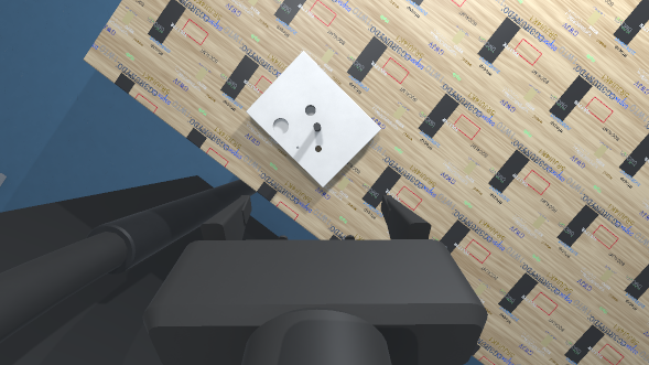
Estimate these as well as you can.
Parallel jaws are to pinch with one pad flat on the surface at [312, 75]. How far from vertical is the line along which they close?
0 deg.
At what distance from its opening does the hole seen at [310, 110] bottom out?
17mm.
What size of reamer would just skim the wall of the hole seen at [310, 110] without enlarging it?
17mm.
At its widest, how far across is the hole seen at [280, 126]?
26mm.
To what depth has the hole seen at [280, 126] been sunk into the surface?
7mm.
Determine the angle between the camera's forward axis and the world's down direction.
7 deg.
